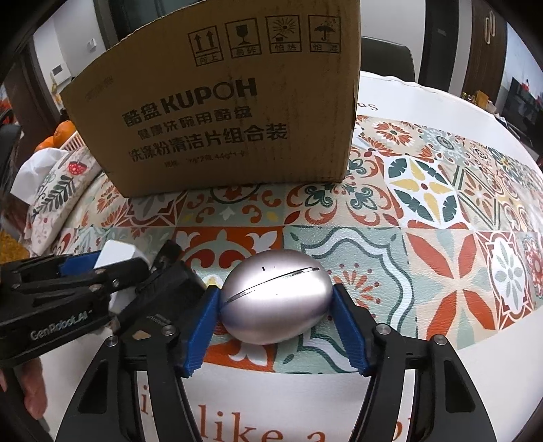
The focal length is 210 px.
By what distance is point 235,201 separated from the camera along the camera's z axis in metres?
0.170

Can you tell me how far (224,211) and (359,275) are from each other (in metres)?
0.112

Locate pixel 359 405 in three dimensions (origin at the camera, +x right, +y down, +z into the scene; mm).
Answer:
(48, 97, 82)

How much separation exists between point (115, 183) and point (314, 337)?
0.224m

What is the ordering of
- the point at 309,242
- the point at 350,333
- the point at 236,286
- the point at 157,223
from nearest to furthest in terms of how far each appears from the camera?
1. the point at 350,333
2. the point at 236,286
3. the point at 309,242
4. the point at 157,223

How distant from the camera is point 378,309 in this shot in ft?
0.367

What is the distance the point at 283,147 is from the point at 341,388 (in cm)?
15.7

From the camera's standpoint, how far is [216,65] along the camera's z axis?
0.275 feet

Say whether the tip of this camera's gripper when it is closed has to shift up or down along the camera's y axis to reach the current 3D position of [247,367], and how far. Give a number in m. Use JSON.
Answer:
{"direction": "down", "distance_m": 0.040}

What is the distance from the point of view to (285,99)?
10.4 cm

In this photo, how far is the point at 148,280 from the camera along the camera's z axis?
0.384 feet

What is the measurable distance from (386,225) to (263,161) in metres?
0.104

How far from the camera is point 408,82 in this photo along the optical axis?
35.4cm

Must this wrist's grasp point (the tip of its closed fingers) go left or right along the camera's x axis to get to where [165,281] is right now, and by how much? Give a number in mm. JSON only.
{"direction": "left", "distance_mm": 63}

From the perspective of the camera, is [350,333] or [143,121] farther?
[143,121]

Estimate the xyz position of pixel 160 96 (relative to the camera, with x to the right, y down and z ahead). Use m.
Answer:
(-0.072, -0.087, 0.097)

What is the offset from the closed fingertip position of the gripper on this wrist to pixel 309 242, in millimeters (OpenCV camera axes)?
(23, -31, 13)

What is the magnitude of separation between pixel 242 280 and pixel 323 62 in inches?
4.86

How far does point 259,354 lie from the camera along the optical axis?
10.7 cm

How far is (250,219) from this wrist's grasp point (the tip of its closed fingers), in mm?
59

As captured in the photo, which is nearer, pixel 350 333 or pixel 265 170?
pixel 350 333

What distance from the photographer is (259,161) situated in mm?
149

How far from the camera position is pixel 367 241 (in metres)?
0.138

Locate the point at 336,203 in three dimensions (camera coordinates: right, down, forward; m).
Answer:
(0.049, -0.024, 0.158)

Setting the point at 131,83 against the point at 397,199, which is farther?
the point at 397,199

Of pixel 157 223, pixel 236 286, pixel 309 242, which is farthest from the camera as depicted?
pixel 157 223

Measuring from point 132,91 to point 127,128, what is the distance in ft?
0.109
